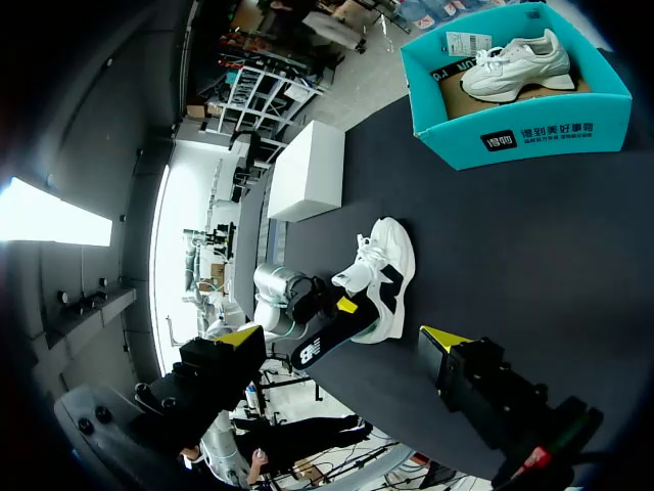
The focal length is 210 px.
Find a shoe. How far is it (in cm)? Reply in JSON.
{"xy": [382, 270], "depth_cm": 45.7}
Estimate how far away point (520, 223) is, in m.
0.275
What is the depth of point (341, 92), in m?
2.300
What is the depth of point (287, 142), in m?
3.670
